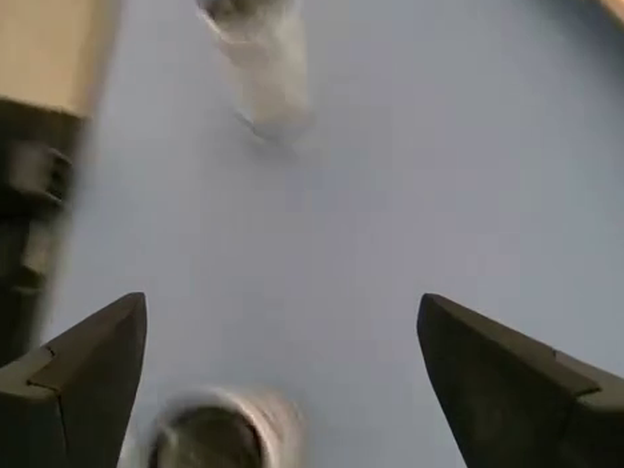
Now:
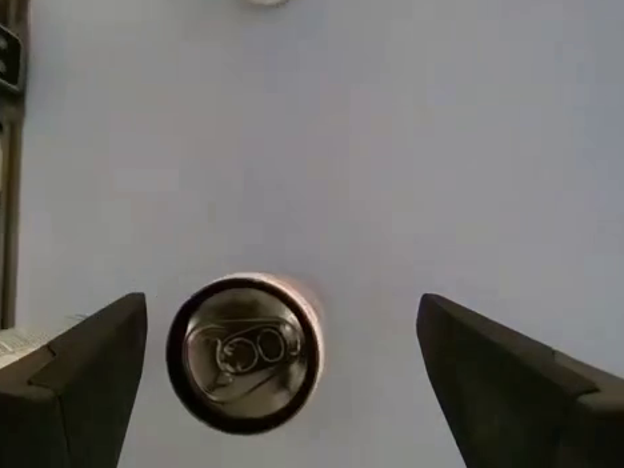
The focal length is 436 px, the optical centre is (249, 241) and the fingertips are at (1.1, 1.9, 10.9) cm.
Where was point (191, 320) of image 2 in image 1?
[173, 434]
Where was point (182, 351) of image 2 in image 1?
[161, 459]
